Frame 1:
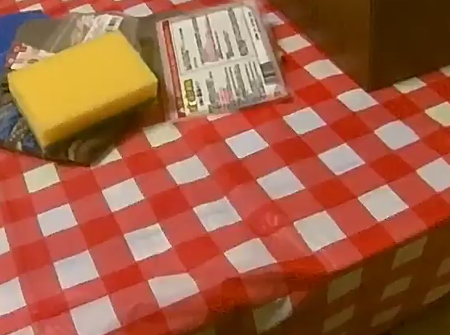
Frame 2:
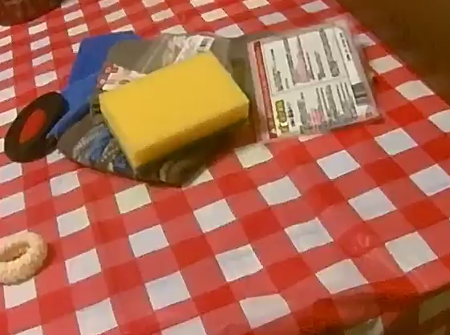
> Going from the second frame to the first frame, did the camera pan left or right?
right
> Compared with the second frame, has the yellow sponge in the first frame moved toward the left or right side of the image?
left
